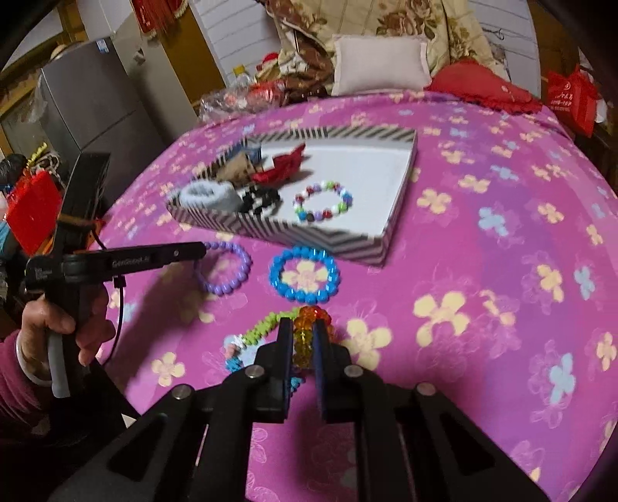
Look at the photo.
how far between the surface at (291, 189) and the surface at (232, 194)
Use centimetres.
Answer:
~7.7 centimetres
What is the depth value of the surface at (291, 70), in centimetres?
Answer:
That's 76.6 centimetres.
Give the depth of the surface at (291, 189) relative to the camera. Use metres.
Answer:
Its depth is about 0.303 metres.
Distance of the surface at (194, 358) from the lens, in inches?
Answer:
Depth: 7.2 inches.
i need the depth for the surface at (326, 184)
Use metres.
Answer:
0.275 metres from the camera.
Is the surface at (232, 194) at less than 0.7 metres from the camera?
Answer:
yes
